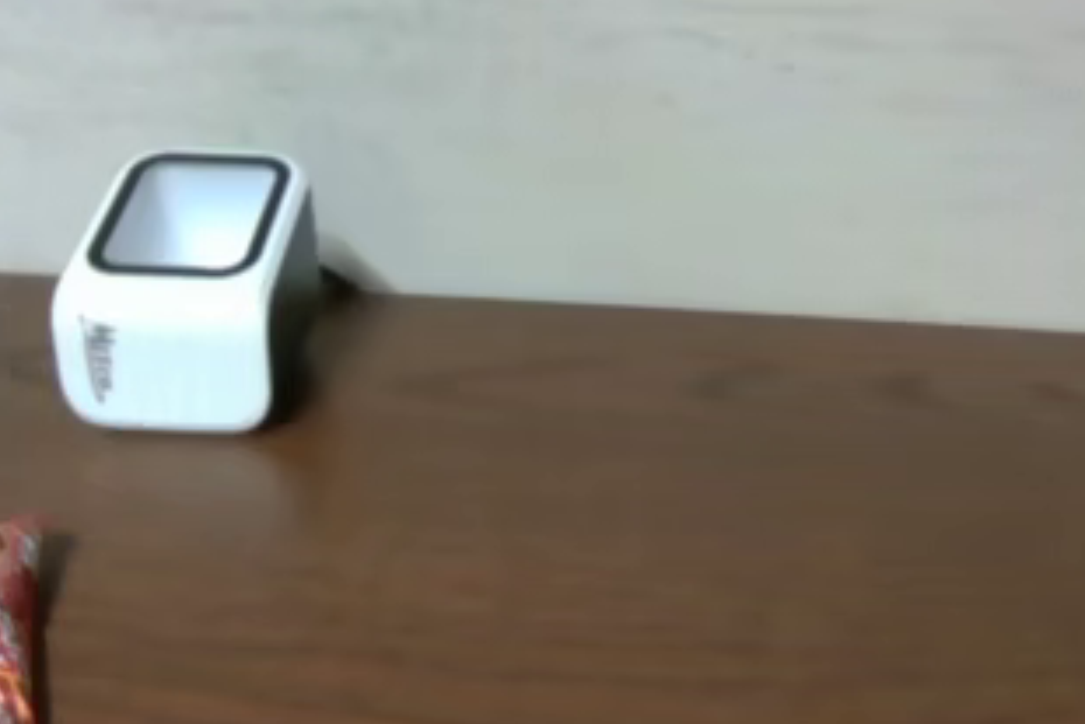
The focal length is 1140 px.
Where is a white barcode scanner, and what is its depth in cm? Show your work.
Location: (197, 246)
Edge pixels: (58, 285), (279, 294)
Span in the image = sqrt((279 - 58)^2 + (294 - 285)^2) = 221 px
Physical span: about 8.8 cm
Distance from the camera = focal length * physical span / span in the image = 1140 * 8.8 / 221 = 45.4 cm
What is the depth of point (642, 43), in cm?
54.6
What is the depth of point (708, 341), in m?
0.581
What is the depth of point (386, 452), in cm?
47.0
